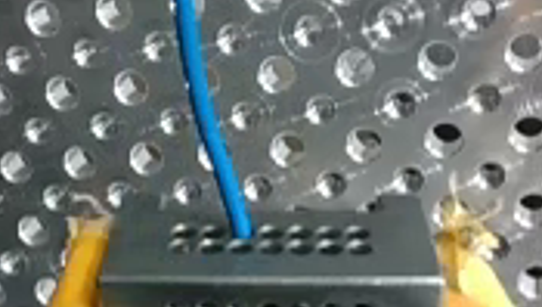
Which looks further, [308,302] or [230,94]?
[230,94]

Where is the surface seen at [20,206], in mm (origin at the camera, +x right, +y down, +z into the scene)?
(-72, 15, 268)

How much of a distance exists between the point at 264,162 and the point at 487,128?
5.8cm

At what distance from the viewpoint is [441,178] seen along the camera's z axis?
241 mm

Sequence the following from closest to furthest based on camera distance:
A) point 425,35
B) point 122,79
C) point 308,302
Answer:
point 308,302 < point 425,35 < point 122,79

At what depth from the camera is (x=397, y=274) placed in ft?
0.382

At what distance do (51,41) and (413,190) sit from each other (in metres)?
0.103

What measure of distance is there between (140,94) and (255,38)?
0.119ft

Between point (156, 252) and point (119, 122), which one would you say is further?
point (119, 122)

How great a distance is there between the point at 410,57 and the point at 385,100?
13 mm

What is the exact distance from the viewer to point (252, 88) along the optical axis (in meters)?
0.241

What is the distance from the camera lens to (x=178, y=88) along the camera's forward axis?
24.4 centimetres

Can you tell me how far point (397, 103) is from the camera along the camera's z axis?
0.780 ft

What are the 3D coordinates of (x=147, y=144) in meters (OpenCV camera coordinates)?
(-0.034, -0.002, 0.254)

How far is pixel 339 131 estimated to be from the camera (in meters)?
0.241

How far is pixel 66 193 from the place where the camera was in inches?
10.44

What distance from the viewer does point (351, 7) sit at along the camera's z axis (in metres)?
0.229
